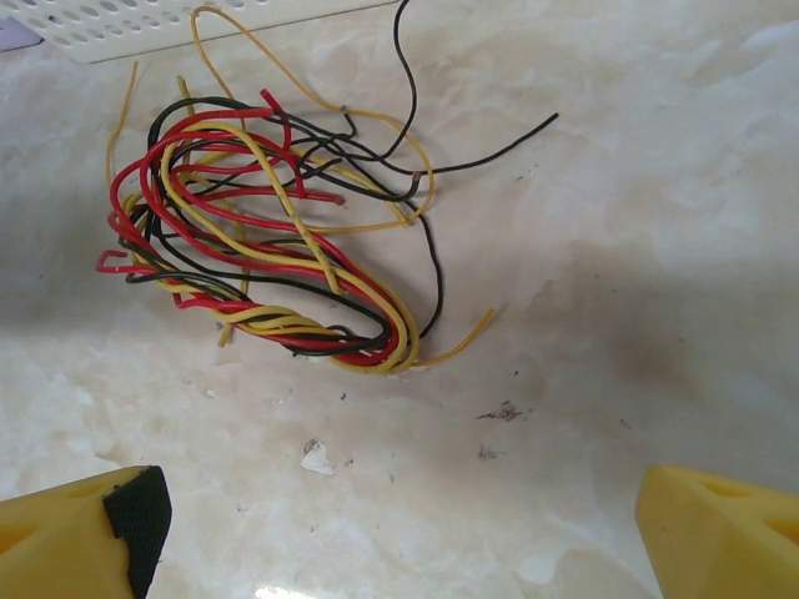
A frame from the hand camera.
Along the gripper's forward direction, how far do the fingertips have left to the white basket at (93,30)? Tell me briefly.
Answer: That'd be 10.4 inches.
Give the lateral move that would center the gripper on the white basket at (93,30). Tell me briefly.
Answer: About 7.2 inches to the left.
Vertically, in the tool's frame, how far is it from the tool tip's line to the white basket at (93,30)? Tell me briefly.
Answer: Move 3.7 inches up.
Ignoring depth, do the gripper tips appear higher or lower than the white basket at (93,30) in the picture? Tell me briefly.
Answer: In the picture, the gripper tips appear lower than the white basket at (93,30).
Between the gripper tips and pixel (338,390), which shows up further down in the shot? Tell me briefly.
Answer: The gripper tips are further down in the shot.
